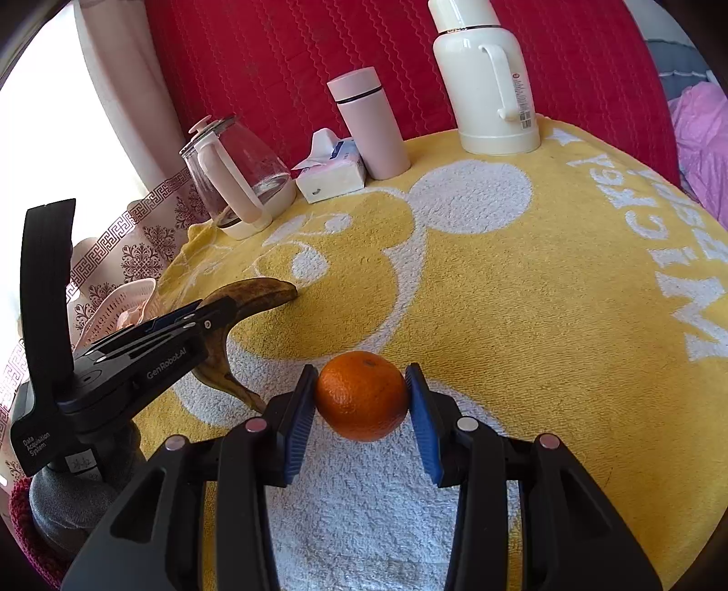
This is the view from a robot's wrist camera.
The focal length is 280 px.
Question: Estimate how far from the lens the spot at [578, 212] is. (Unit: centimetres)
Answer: Estimated at 18.2cm.

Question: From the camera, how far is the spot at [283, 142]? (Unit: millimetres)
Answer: 732mm.

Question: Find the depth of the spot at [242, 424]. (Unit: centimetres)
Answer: It's roughly 7.4cm from the lens.

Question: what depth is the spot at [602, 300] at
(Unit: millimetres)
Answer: It's about 127mm away.

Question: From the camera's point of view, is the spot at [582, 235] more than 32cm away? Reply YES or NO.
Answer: NO

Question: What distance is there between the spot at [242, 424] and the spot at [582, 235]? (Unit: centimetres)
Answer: My estimate is 24.6cm.

